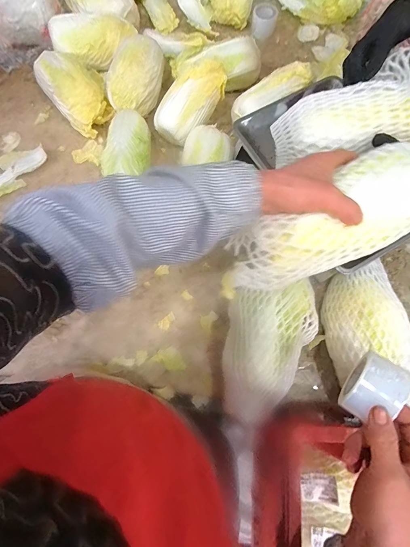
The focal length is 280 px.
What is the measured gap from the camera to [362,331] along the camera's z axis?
1.361ft

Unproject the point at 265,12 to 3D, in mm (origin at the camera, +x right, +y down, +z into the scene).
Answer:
(150, -643, 699)

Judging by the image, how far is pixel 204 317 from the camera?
51.5 centimetres

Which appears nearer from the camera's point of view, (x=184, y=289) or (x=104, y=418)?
(x=104, y=418)

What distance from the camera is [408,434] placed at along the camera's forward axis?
268mm

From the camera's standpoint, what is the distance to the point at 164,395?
1.560ft

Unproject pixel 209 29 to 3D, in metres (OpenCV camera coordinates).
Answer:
(0.011, -0.618, 0.717)

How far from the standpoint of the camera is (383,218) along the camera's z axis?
1.041ft

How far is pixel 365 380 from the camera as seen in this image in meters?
0.28

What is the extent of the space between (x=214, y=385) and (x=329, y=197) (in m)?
0.34

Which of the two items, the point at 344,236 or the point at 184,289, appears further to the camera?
the point at 184,289

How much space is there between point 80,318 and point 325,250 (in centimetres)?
43.0

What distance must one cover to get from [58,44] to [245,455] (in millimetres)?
1163

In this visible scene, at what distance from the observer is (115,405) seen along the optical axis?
28.3cm

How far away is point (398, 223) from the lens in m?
0.32

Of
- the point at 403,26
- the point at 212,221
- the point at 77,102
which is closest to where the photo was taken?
the point at 212,221

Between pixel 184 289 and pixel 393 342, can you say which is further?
pixel 184 289

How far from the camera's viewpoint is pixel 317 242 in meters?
0.31

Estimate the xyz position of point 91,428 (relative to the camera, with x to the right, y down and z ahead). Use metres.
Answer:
(-0.091, 0.124, 0.227)

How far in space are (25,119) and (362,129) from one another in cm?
69.6

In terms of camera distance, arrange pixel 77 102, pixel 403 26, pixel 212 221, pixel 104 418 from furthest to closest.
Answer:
pixel 77 102, pixel 403 26, pixel 212 221, pixel 104 418

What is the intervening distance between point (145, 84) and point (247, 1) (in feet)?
1.18

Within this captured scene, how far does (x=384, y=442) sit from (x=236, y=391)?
0.657ft
